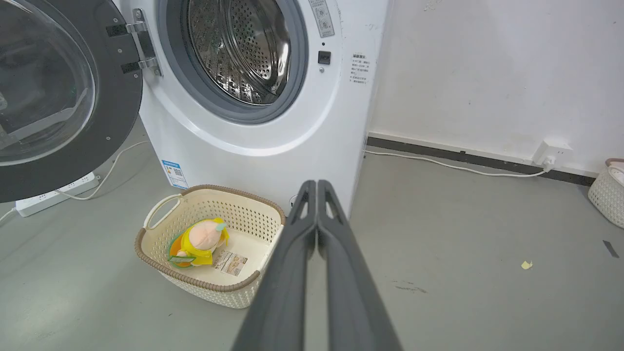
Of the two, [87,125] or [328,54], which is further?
[87,125]

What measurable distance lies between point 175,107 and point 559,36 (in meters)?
1.13

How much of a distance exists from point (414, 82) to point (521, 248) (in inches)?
25.42

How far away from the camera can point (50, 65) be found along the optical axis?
0.40 m

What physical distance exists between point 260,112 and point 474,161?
0.92 meters

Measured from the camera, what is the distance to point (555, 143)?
2.785ft

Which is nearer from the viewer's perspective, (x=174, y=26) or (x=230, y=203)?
(x=174, y=26)

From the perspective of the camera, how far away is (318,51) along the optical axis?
1.413ft

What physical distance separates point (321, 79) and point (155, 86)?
42.7 centimetres

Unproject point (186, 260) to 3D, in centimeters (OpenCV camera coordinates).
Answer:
(-27.6, 19.8, 53.4)

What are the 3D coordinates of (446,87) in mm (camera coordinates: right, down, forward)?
(500, -312, 872)

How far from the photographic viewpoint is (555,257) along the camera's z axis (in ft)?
2.15

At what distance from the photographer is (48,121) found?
1.421 feet

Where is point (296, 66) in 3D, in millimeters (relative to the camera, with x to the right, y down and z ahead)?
(-25, -202, 459)

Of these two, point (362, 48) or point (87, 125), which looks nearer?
point (362, 48)

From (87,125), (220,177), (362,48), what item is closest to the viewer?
(362,48)

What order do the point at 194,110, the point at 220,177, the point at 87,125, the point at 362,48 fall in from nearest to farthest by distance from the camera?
the point at 362,48 < the point at 87,125 < the point at 194,110 < the point at 220,177

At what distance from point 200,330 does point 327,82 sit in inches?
22.93

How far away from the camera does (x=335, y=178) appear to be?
1.857 feet

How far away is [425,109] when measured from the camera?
37.03 inches

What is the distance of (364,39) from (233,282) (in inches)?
23.36

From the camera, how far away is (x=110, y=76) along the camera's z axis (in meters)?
0.49

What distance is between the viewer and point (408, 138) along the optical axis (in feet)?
3.37
